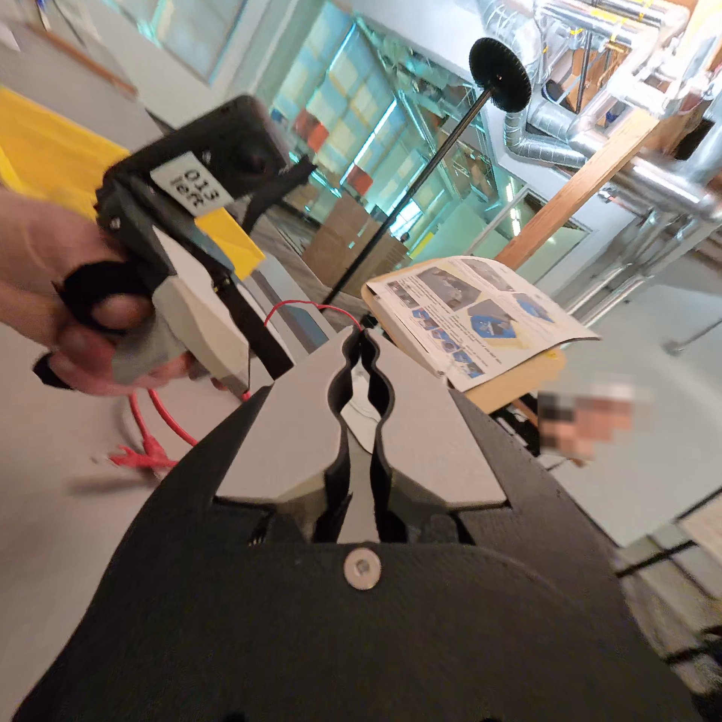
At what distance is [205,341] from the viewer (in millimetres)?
124

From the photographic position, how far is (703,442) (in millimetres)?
3302

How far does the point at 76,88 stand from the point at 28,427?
136.3 cm

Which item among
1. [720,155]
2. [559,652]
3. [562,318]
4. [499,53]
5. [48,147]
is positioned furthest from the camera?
[720,155]

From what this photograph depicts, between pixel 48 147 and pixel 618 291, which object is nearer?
pixel 48 147

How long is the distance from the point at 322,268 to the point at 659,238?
3.53m

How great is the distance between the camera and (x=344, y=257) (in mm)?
3521

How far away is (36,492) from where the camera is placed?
0.690 feet

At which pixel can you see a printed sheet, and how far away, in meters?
(469, 316), 0.549 meters

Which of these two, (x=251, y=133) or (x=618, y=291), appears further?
(x=618, y=291)

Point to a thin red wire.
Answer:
(316, 305)

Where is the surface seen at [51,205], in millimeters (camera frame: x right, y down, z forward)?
(-161, -81, 158)

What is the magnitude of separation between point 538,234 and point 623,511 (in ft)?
11.60

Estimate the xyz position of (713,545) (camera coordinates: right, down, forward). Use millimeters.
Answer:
(1232, 646, 1059)

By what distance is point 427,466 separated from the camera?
71 millimetres

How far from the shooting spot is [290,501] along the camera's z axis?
0.210 feet

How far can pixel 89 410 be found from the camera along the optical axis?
0.887 ft

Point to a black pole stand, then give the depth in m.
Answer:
(412, 188), 1.834 m

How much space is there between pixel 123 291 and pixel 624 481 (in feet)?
16.42

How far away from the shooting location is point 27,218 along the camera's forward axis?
14.8cm
